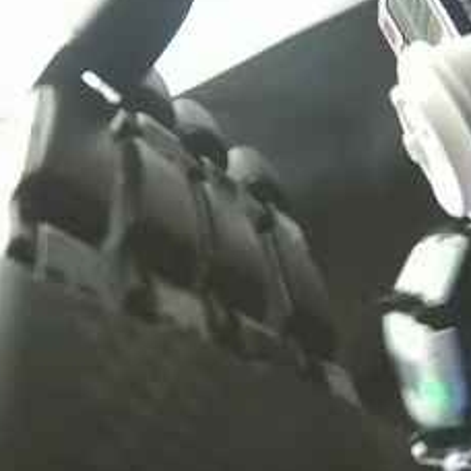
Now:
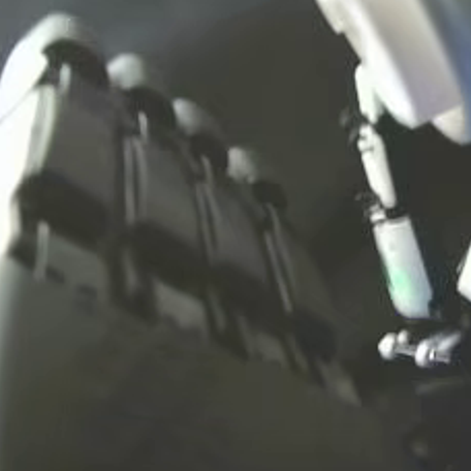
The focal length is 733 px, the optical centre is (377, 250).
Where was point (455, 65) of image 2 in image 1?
out of view
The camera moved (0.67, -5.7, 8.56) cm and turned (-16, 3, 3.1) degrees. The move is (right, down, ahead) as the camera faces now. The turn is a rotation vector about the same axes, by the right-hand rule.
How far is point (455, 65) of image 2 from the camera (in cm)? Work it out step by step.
Match in image 1: out of view, so can't triangulate
Estimated depth ≈ 13.5 cm
